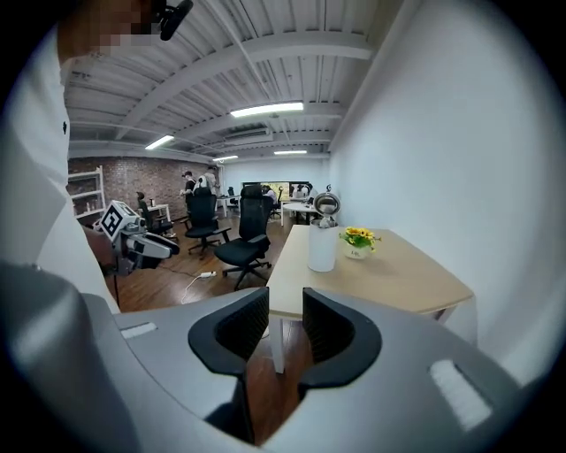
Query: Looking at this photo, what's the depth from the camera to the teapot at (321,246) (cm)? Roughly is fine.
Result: Approximately 56 cm
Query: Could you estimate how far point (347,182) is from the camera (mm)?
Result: Approximately 2773 mm
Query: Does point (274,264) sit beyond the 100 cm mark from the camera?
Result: Yes
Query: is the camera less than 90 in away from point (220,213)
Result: No
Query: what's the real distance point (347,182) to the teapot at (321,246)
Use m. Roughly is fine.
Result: Approximately 2.73 m
